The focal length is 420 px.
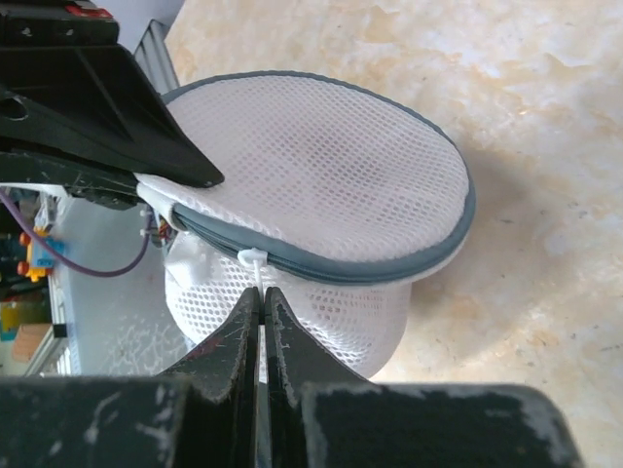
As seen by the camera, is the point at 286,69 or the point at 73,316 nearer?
the point at 286,69

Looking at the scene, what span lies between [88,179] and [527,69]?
26.0 cm

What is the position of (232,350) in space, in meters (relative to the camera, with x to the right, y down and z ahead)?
(-0.017, 0.024, 0.087)

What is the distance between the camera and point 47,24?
15.4cm

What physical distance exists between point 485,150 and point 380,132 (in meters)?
0.102

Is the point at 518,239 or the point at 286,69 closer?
the point at 518,239

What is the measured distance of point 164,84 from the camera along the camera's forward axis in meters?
0.599

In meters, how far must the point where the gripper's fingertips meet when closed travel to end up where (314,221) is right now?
0.035

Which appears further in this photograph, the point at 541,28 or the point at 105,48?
the point at 541,28

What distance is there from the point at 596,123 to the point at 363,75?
6.89 inches

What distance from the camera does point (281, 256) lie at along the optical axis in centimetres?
14.2

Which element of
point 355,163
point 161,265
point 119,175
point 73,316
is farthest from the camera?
point 73,316

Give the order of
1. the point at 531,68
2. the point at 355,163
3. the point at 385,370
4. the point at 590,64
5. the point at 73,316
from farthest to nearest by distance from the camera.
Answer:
the point at 73,316 → the point at 385,370 → the point at 531,68 → the point at 590,64 → the point at 355,163

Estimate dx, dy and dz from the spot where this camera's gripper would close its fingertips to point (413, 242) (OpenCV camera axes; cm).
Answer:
(5.6, -1.8, 2.1)

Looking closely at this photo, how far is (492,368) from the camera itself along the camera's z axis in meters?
0.267

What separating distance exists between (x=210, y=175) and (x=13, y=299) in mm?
3426

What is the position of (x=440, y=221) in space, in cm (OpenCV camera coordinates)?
(5.4, -0.5, 18.3)

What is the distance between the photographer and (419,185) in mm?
197

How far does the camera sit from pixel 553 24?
0.862ft

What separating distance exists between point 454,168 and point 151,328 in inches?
18.51

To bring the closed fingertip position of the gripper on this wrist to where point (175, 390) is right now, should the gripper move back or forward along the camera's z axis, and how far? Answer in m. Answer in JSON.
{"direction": "back", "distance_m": 0.115}

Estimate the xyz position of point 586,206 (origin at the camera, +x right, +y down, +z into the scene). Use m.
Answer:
(0.151, -0.015, 0.243)

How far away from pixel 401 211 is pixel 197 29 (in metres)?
0.495

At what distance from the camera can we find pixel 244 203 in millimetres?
161

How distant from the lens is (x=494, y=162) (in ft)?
0.913

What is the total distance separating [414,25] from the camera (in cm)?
32.8

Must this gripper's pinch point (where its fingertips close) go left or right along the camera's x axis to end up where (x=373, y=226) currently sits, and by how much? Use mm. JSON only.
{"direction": "right", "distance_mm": 41}
